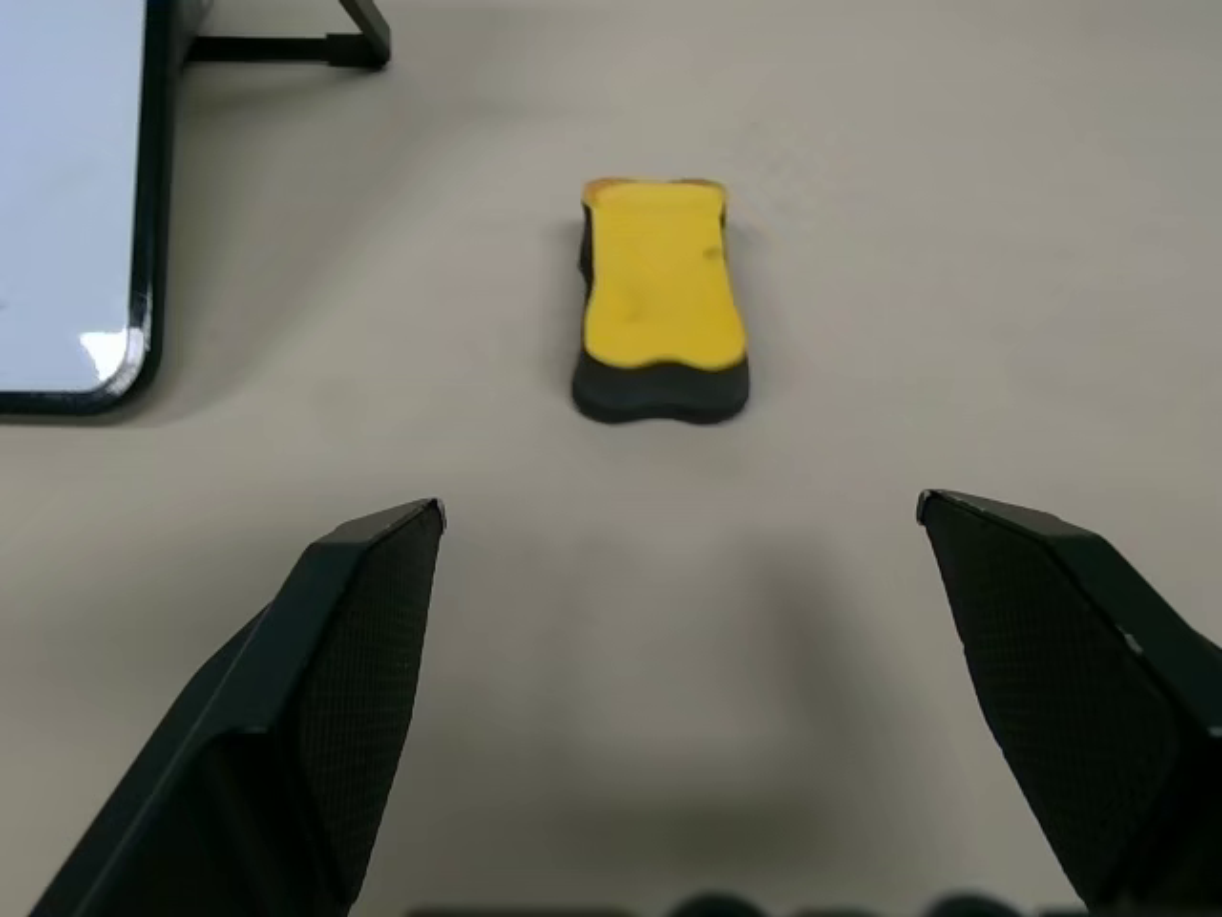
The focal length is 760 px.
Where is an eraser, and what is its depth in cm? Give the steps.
Pixel: (657, 302)
Edges: (585, 300), (734, 300)
Size in pixels = 734 - 585 = 149 px
True size ~ 3.3 cm
Depth = focal length * true size / size in pixels = 760 * 3.3 / 149 = 16.8 cm
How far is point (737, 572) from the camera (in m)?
0.14
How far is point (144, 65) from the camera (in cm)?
15.9
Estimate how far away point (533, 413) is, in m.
0.17
